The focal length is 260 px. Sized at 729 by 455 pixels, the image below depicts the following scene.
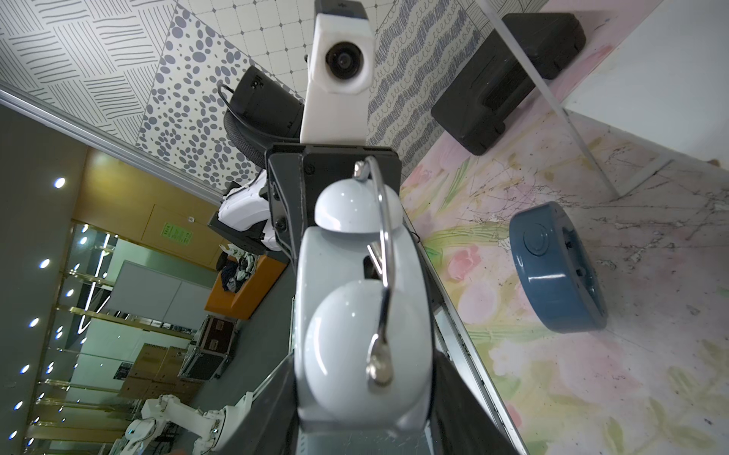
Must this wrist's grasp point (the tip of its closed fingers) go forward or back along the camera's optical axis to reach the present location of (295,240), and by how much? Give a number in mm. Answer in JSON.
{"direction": "forward", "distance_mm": 40}

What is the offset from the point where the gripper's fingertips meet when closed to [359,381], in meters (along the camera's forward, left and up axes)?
(-0.027, 0.001, 0.011)

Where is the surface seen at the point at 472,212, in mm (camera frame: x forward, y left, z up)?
(470, -205, 17)

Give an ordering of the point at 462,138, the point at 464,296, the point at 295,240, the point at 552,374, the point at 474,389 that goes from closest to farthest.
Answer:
1. the point at 295,240
2. the point at 552,374
3. the point at 474,389
4. the point at 464,296
5. the point at 462,138

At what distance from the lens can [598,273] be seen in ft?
0.954

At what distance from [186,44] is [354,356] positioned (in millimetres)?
680

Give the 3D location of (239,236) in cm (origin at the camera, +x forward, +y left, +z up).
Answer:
(46.8, 22.3, -2.3)

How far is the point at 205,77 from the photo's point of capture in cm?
55.2

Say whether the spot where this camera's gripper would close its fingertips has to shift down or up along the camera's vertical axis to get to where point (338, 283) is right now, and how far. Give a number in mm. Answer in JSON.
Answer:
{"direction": "up", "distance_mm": 31}

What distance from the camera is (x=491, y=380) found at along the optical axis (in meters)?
0.335

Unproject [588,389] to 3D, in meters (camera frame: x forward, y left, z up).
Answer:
(0.261, -0.232, -0.160)

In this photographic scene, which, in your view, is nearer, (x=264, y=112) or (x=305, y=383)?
(x=305, y=383)

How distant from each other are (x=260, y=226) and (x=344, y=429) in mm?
438

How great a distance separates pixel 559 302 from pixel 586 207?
0.175 meters

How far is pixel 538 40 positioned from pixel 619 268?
1.159ft

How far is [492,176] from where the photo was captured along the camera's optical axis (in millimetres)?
467

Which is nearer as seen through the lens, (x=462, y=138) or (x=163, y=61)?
(x=462, y=138)

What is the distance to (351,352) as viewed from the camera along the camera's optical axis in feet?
0.229

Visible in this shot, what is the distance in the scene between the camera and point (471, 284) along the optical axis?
0.414 meters

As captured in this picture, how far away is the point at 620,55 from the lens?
204 millimetres

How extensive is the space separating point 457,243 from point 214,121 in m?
0.599

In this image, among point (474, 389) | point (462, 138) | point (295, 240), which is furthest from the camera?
point (462, 138)

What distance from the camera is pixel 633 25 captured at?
0.369 meters

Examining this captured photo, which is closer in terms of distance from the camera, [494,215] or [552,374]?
[552,374]

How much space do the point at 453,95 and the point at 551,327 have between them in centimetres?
47.2

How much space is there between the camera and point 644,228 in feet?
0.898

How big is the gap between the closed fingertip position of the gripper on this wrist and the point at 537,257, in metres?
0.211
